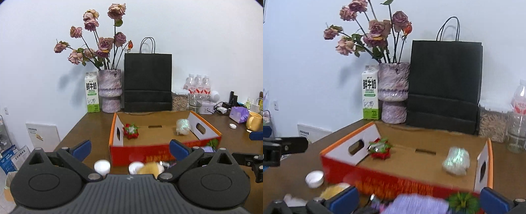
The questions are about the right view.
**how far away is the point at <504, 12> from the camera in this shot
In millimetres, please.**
Approx. 553 millimetres.

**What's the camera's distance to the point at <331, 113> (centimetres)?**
Approx. 111.2 centimetres.

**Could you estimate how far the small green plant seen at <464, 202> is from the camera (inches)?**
Approx. 9.5 inches.

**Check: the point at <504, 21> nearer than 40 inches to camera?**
Yes.

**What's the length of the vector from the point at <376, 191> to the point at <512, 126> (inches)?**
Approx. 18.9 inches.

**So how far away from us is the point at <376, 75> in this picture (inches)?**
Approx. 30.7 inches.

